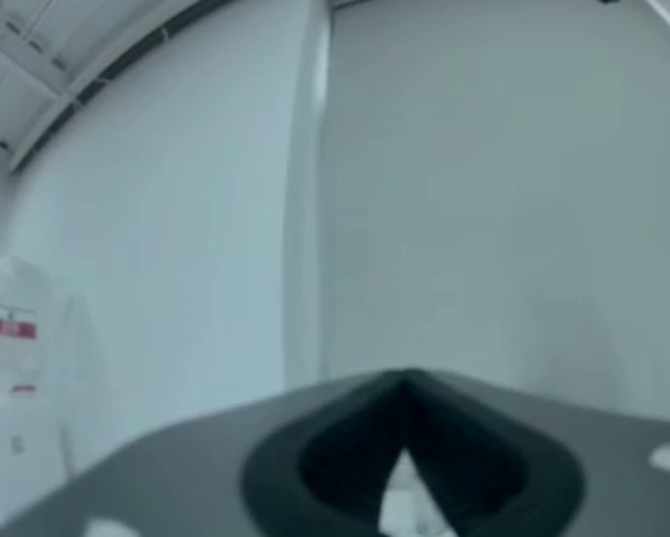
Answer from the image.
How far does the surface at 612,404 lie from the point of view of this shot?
Its depth is about 407 mm.
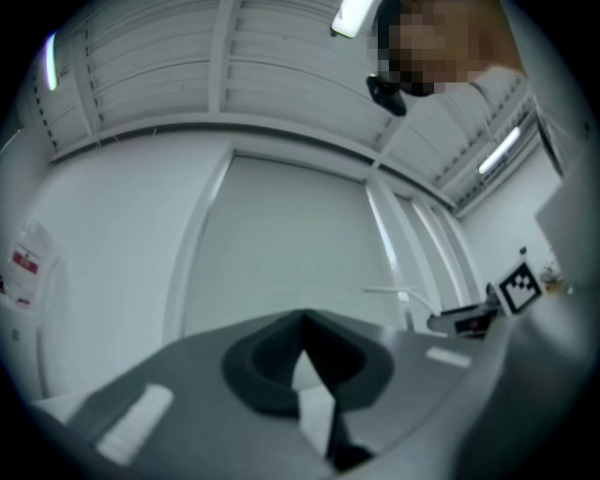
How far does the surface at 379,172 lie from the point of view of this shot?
Its depth is about 1601 mm.
